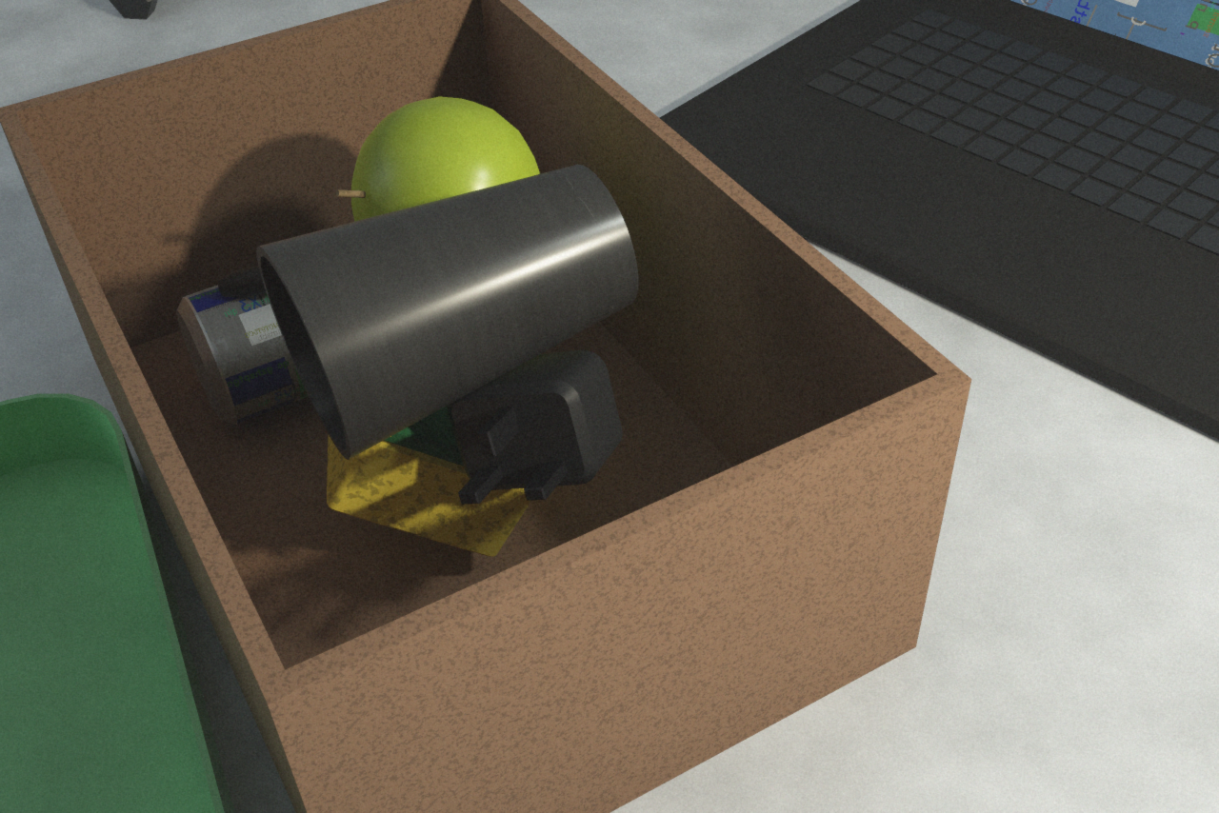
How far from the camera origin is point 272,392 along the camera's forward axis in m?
0.504

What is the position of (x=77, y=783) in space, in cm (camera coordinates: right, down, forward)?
(-16.5, 11.7, 40.8)

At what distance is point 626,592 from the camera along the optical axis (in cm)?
33.3

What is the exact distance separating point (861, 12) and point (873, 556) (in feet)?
1.476

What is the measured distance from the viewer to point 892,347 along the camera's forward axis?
373 mm

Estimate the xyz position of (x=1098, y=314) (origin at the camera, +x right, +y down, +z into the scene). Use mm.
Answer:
(202, -38, 543)

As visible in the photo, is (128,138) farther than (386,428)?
Yes

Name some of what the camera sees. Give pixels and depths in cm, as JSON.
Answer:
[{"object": "cup", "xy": [444, 296], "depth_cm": 36.3}]

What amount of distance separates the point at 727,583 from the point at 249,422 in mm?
248

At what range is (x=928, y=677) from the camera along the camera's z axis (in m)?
0.430

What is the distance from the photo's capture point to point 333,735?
1.006 ft

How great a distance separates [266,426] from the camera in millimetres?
524

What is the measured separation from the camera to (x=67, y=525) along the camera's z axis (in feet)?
1.599

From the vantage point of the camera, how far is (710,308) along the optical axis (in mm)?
466

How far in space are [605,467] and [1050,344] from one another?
0.191 m

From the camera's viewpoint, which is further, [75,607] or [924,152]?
[924,152]

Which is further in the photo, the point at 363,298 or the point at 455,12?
the point at 455,12

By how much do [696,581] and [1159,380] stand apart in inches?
10.22
